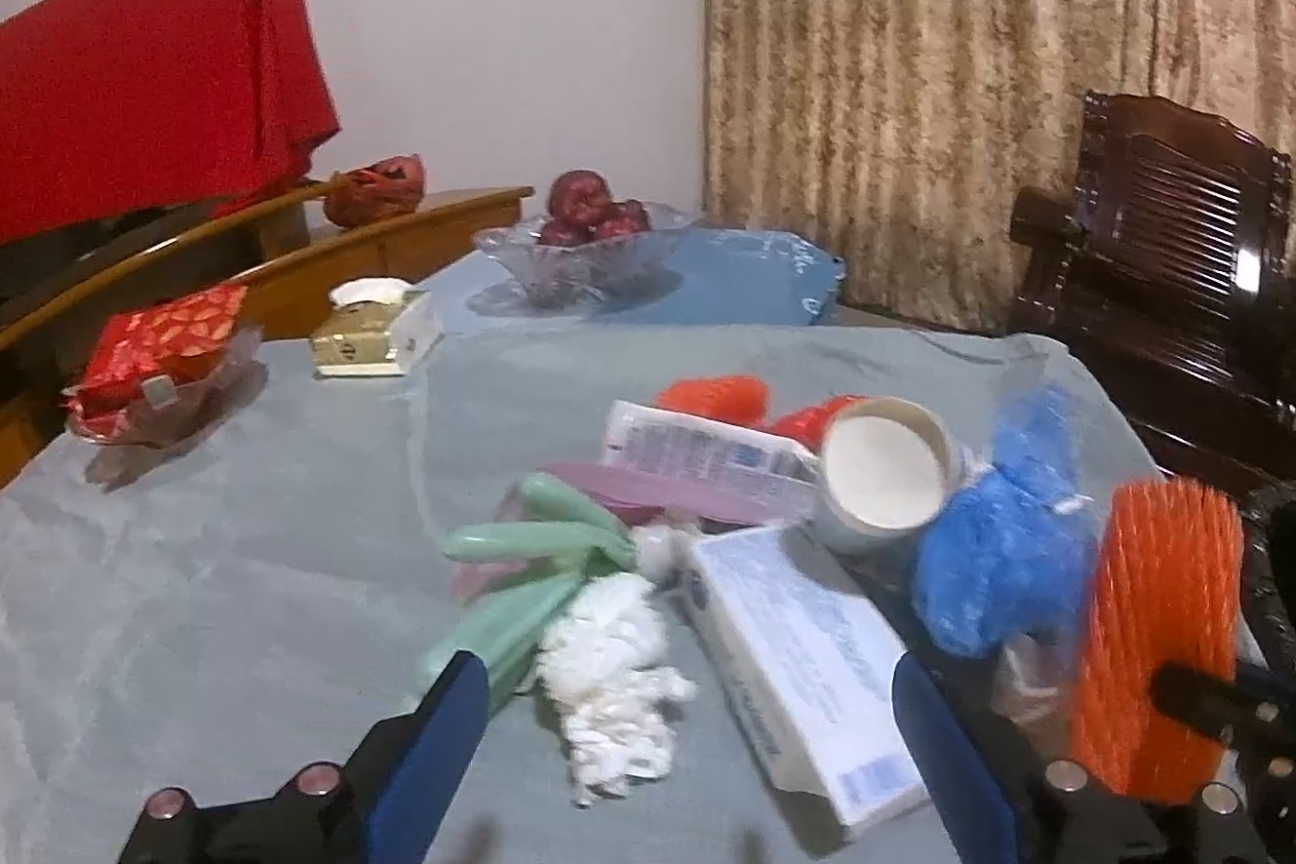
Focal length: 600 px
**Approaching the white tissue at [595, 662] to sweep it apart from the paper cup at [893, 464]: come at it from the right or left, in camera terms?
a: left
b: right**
b: right

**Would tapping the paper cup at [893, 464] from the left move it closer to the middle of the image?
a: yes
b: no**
b: no

